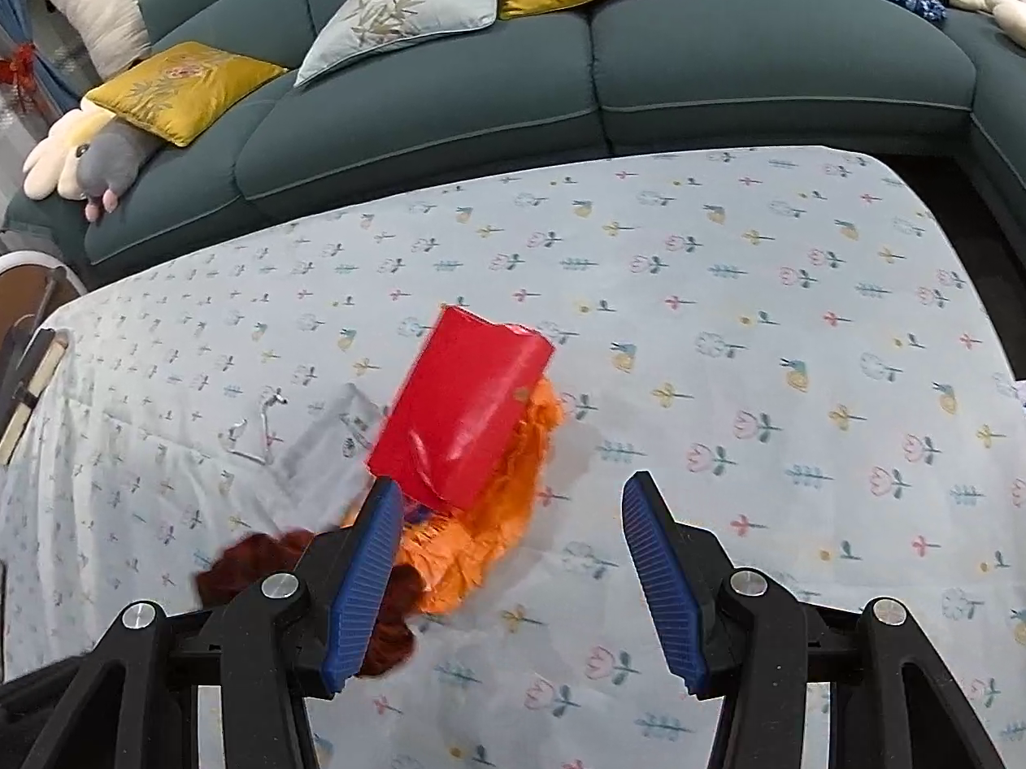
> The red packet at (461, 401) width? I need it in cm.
approximately 5.3 cm
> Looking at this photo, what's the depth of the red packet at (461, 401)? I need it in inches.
approximately 8.7 in
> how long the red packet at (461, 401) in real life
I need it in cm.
approximately 8.9 cm
